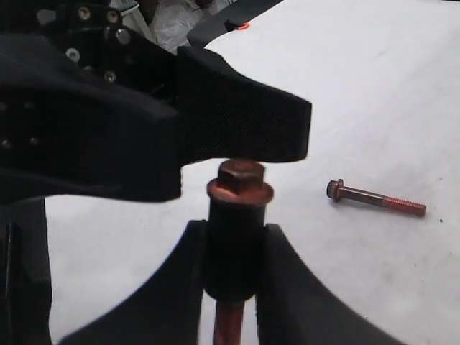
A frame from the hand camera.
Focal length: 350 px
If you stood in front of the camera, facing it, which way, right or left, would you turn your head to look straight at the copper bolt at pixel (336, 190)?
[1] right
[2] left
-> [2]
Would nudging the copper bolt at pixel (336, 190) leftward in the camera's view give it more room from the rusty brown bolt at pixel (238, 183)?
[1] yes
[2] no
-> [2]
